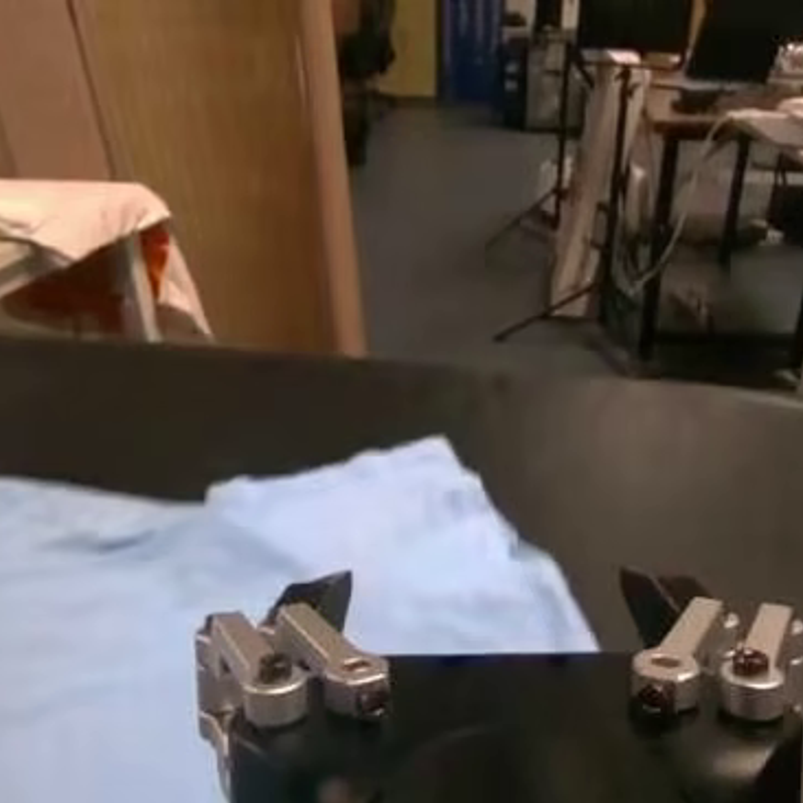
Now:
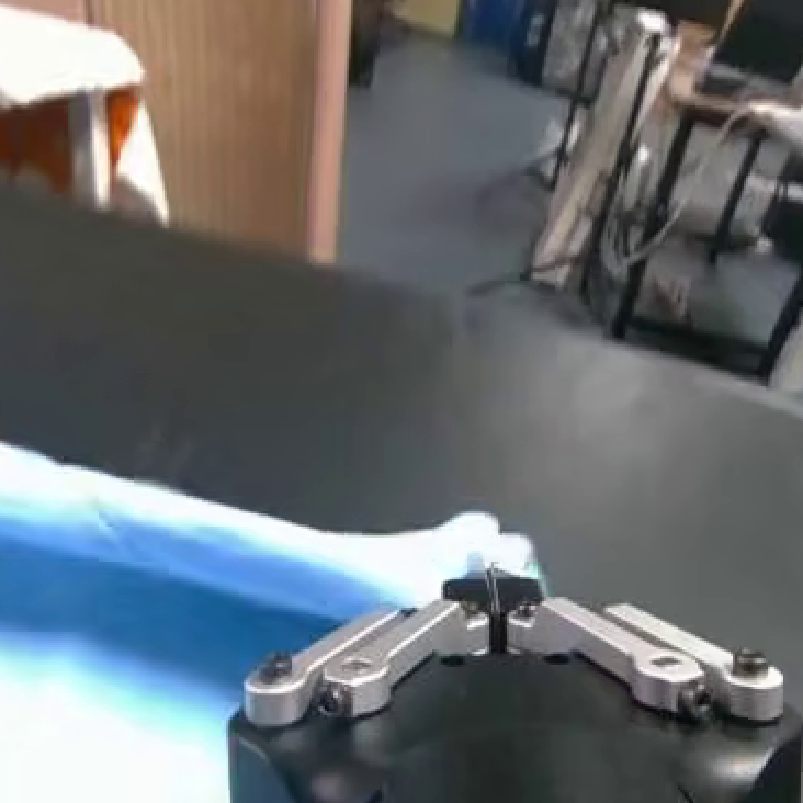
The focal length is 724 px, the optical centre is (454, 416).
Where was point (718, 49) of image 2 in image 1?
[688, 66]
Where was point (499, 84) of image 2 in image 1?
[486, 136]
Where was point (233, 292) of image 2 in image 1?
[293, 399]
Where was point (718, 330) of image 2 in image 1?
[742, 328]
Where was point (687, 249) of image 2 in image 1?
[698, 255]
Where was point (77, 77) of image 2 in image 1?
[115, 227]
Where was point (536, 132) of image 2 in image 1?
[530, 174]
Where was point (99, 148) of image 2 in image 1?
[141, 283]
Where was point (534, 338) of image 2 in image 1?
[557, 389]
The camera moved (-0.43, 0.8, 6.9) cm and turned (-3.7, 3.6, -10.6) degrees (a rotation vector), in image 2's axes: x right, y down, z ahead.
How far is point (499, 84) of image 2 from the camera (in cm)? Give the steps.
In image 1: (486, 136)
Lens distortion: small
Corrected for the turn = (486, 136) rotated by (3.7, -3.6, 10.6) degrees = (498, 89)
Parallax in y = 89 − 84 = 5 px, too small to triangulate
Depth by eye ≈ 536.5 cm
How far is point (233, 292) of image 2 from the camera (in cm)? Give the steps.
In image 1: (293, 399)
Lens distortion: small
Corrected for the turn = (293, 399) rotated by (3.7, -3.6, 10.6) degrees = (254, 317)
Parallax in y = 317 − 292 = 25 px
Pixels from centre = 317 − 416 = -99 px
Depth = (focal length × move down − pixels from centre × move ahead) ÷ parallax = (724 × 0.8 − (-99) × 6.9) ÷ 25 = (579.2 − (-683.1)) ÷ 25 = 1262.3 ÷ 25 = 50.5 cm
